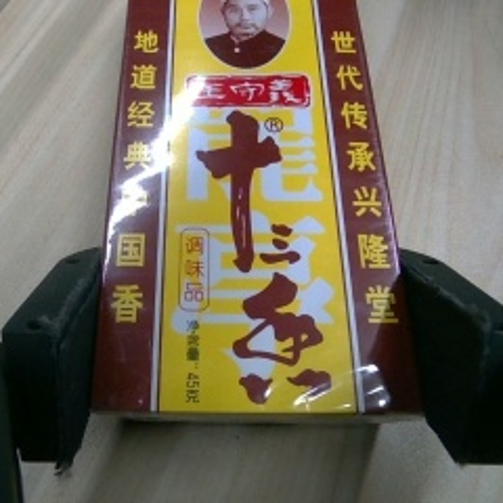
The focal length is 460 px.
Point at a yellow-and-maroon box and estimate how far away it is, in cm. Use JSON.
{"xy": [256, 327], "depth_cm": 7.5}
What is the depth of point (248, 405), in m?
0.071
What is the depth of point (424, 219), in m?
0.119
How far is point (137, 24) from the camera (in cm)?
9.9
